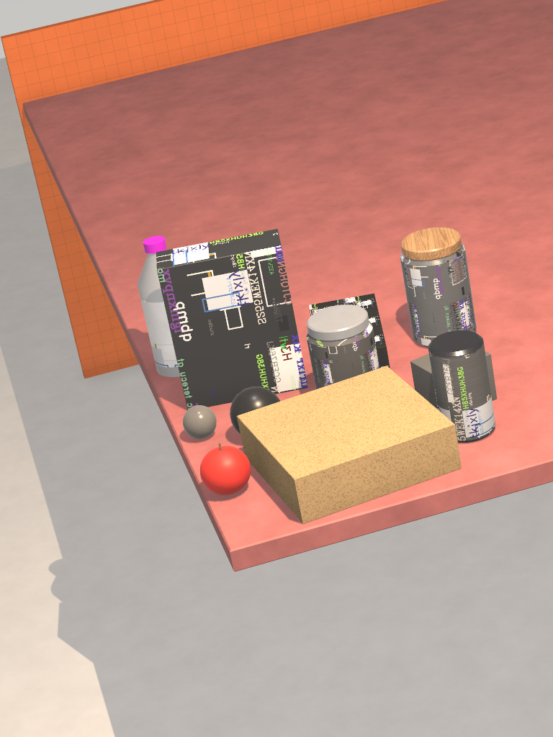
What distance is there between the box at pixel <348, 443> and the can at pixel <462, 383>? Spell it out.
sixteen centimetres

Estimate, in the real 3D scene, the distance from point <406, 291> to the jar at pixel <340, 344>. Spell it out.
twenty centimetres

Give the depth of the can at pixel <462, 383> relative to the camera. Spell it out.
two hundred twenty-four centimetres

